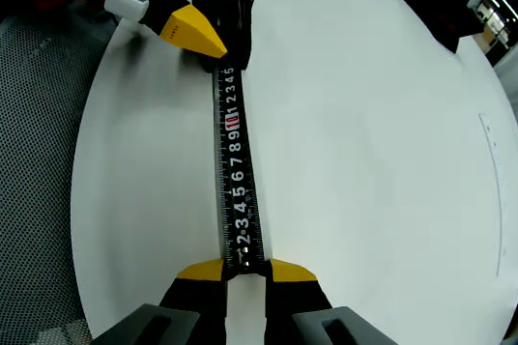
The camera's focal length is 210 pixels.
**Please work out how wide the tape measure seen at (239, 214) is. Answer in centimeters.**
Best guess: 2.2 centimeters.

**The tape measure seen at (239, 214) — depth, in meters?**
Close to 0.116 meters.

